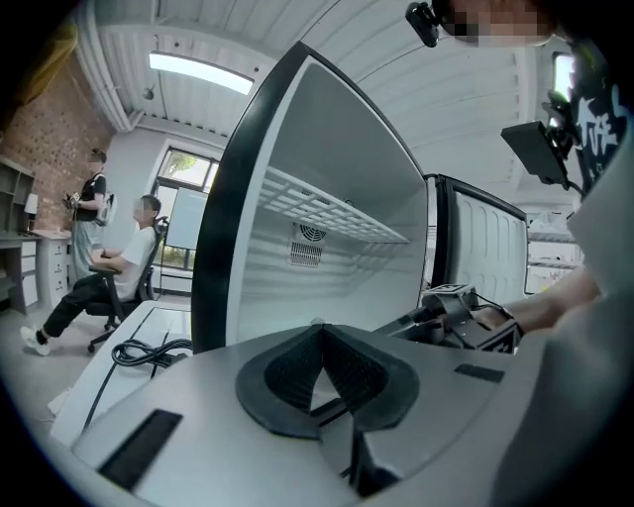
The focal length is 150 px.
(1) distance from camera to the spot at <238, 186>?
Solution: ~8.5cm.
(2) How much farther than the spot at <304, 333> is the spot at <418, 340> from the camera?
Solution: ~5.9cm.
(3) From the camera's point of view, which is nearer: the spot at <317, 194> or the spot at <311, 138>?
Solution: The spot at <317, 194>.
